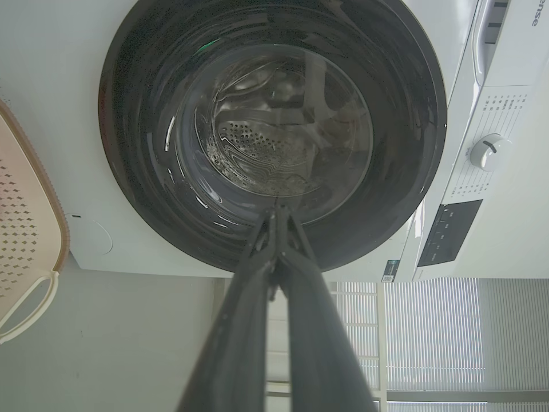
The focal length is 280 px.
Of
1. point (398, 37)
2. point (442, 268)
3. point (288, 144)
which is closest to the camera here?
point (398, 37)

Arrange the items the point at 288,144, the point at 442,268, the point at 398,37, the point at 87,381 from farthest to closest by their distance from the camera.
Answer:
the point at 87,381 → the point at 442,268 → the point at 288,144 → the point at 398,37

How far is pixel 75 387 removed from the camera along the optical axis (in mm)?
683

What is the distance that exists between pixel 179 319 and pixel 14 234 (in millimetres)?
943

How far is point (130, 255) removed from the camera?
0.610 m

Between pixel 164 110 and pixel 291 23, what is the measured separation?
0.216 meters

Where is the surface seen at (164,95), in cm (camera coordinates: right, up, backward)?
(-15.6, 15.7, -39.7)

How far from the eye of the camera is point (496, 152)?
409 millimetres

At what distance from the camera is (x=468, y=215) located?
504mm

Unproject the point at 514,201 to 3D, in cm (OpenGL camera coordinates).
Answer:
(45.5, 0.8, -50.3)

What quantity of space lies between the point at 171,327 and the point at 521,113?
1.310 m

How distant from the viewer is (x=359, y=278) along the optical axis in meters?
0.590

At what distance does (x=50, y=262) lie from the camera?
44.4cm

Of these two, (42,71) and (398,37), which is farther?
(42,71)

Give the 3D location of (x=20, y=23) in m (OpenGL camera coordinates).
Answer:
(-0.347, 0.250, -0.363)

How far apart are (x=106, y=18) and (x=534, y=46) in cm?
56.6

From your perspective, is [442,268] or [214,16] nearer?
[214,16]

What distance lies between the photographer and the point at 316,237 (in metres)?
0.507

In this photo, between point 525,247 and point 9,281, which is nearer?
point 9,281

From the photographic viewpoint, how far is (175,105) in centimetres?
41.9

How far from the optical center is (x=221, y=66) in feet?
1.317

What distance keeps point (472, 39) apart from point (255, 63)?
11.41 inches

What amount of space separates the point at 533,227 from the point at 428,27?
1.604 ft
